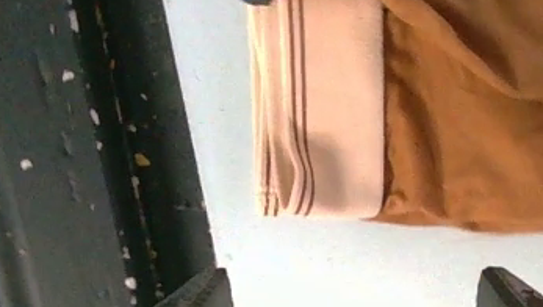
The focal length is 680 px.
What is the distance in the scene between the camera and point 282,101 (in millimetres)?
238

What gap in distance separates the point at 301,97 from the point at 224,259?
3.01 inches

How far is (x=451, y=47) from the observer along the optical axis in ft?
0.70

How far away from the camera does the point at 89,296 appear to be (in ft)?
0.91

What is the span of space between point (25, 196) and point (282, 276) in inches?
4.15

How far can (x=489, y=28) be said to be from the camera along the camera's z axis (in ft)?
0.73

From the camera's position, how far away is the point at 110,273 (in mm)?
276

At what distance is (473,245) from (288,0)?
11.6cm

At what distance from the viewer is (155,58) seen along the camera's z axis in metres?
0.27

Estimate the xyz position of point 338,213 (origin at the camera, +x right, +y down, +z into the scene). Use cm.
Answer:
(2.4, 2.1, 23.5)

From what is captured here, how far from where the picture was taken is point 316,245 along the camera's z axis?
264 millimetres

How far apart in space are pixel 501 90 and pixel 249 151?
0.327 ft

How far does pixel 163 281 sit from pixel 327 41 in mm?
121

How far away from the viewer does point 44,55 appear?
0.27 m

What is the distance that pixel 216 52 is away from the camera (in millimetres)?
264

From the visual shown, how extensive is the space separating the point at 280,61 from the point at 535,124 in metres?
0.09

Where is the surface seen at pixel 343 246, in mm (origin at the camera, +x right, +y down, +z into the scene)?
(29, 37, 263)

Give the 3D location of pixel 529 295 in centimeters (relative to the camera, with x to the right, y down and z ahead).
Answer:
(4.7, 2.6, 11.7)
